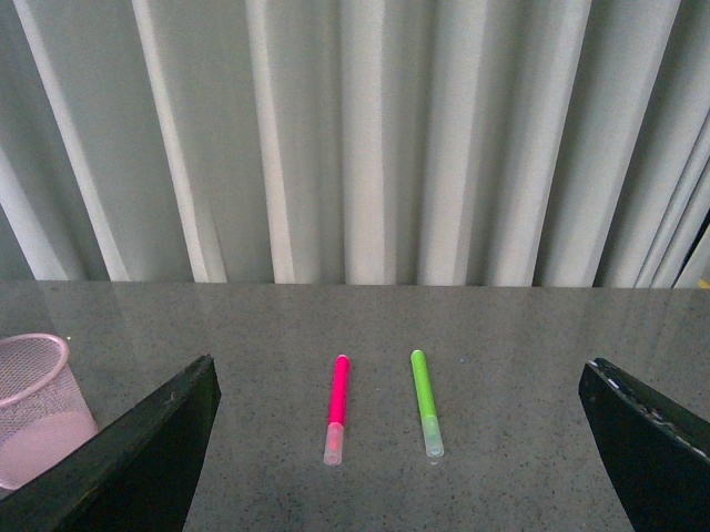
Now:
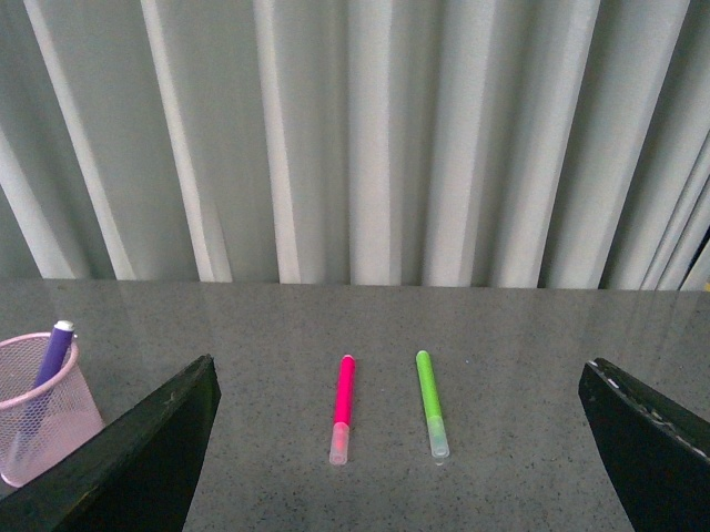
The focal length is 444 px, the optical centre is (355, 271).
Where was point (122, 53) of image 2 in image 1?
[114, 53]
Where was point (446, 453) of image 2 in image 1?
[441, 453]
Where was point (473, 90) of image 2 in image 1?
[466, 89]
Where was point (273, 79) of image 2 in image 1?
[266, 78]
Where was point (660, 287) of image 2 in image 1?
[654, 285]
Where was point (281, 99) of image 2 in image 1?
[274, 98]
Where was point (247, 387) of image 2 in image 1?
[242, 387]
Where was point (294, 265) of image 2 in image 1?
[289, 265]
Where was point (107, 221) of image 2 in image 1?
[100, 221]
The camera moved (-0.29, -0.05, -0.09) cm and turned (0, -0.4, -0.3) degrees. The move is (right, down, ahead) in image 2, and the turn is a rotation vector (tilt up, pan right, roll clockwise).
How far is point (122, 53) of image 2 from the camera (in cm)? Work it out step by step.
Same point in image 1: (114, 53)
Lens distortion: small
Corrected for the turn = (114, 53) rotated by (0, 0.4, 0.3) degrees = (119, 53)
Shift in x = 119 − 122 = -3 px, too small to triangulate
Depth ≈ 52.8 cm
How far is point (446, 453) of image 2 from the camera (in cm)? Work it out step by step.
Same point in image 1: (441, 453)
Lens distortion: small
Corrected for the turn = (441, 453) rotated by (0, 0.4, 0.3) degrees = (443, 454)
Shift in x = 443 − 446 = -3 px, too small to triangulate
Depth ≈ 38.8 cm
